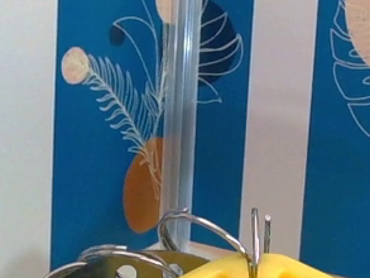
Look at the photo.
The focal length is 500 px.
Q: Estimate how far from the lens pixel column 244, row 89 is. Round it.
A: 83 cm
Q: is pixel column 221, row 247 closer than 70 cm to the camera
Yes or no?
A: no
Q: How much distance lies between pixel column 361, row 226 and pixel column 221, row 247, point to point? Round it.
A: 25 cm
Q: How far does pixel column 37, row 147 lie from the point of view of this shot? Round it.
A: 65 cm
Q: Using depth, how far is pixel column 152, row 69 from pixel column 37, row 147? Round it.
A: 26 cm
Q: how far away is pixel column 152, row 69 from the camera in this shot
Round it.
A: 83 cm
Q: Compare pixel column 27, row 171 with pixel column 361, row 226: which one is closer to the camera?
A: pixel column 27, row 171
